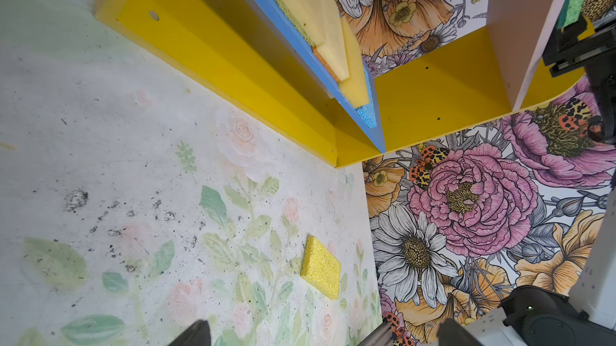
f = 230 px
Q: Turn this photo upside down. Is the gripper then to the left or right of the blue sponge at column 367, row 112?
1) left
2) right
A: 2) right
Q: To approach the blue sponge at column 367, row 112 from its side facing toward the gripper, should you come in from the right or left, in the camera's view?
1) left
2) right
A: 1) left
